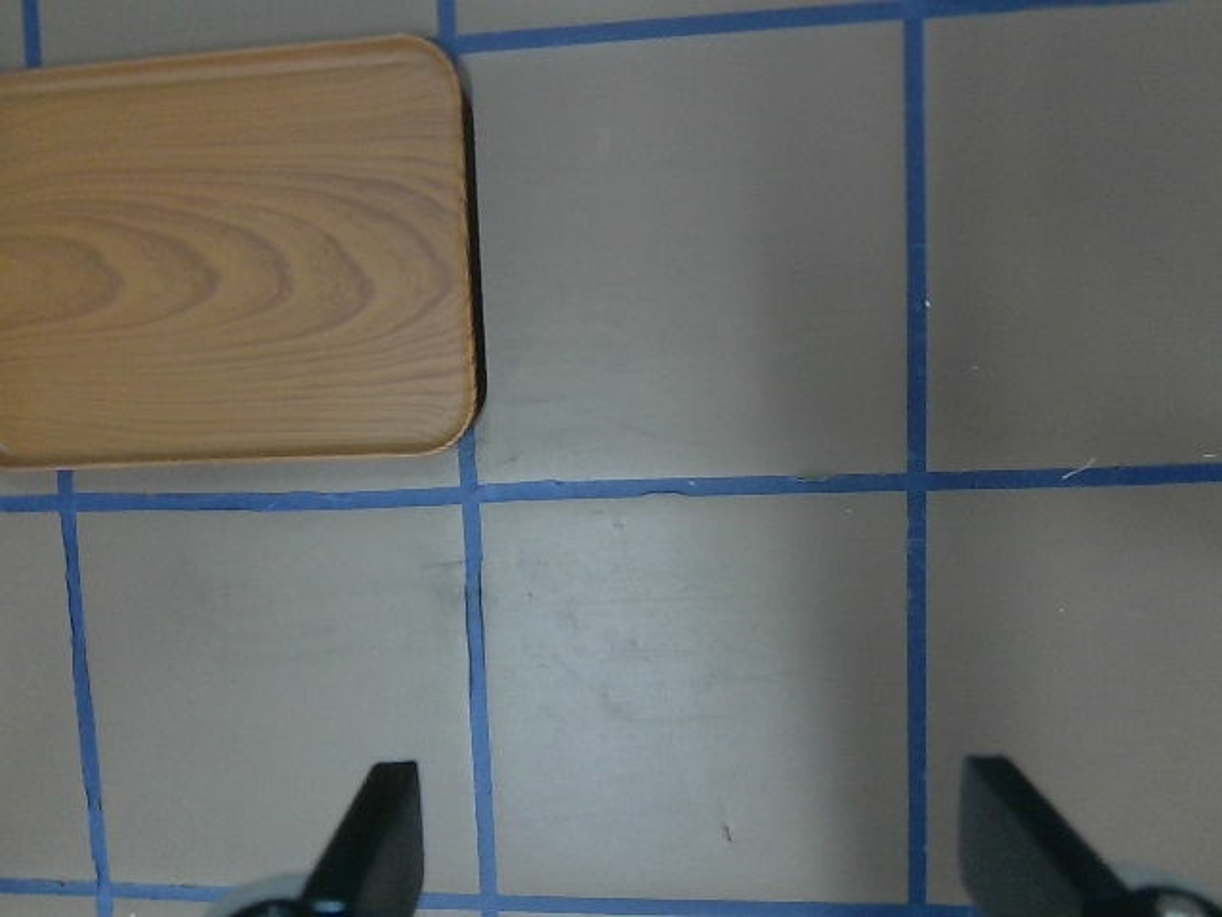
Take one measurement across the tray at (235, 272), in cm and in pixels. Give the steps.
Actual span ≈ 22.1 cm
Opposite edges: (225, 54), (239, 457)
Span in pixels = √((239 − 225)² + (457 − 54)²) = 403 px
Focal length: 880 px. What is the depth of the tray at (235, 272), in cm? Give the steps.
Distance = focal length × actual span ÷ span in pixels = 880 × 22.1 ÷ 403 = 48.3 cm
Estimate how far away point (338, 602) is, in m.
0.505
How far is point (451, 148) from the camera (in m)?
0.472
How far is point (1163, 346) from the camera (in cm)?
44.7
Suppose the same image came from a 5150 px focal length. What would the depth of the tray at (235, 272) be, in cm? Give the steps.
Distance = focal length × actual span ÷ span in pixels = 5150 × 22.1 ÷ 403 = 282.4 cm
